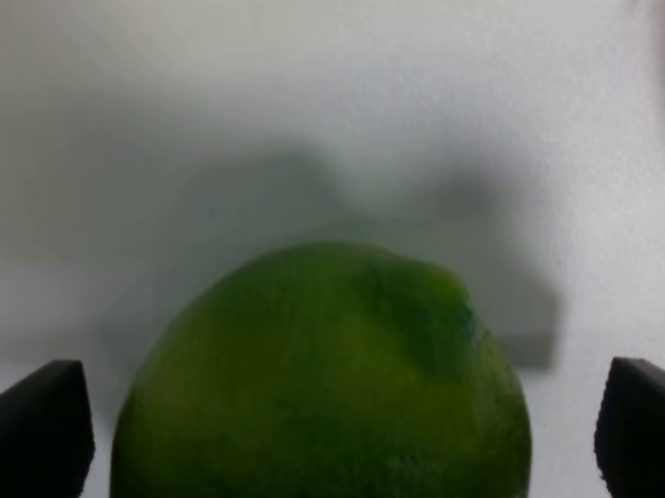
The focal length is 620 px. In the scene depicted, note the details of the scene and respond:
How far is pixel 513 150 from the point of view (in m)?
0.110

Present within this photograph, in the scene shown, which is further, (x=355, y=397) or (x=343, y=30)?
(x=343, y=30)

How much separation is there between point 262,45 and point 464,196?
0.044 metres

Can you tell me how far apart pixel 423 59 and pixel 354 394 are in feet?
0.187

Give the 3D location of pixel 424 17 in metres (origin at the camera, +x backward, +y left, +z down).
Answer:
(-0.103, -0.015, -0.038)

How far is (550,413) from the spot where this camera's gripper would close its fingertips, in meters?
0.041

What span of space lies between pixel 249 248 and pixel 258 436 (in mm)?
46

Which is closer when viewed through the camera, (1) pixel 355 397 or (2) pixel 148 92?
(1) pixel 355 397

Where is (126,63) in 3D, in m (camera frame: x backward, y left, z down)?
(-0.105, 0.034, -0.031)

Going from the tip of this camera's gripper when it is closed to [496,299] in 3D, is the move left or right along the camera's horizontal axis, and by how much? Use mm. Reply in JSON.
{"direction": "right", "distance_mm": 27}

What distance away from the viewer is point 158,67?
10.5cm

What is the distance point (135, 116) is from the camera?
10.9cm

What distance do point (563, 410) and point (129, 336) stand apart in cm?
9.0

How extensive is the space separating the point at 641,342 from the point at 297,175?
0.244ft

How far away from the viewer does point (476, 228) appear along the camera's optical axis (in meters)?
0.115

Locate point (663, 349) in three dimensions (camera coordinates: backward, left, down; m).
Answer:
(-0.124, -0.065, 0.019)

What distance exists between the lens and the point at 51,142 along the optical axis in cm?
11.3

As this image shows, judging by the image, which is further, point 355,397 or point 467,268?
point 467,268

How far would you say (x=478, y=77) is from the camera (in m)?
0.106

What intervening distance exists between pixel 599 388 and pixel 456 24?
7.6cm

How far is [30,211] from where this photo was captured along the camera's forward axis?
121 millimetres

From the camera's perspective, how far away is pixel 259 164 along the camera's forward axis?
0.112 metres

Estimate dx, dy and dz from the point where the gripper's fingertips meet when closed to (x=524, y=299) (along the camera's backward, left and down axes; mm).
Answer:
(0, -32, -22)

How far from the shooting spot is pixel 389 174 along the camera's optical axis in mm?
111
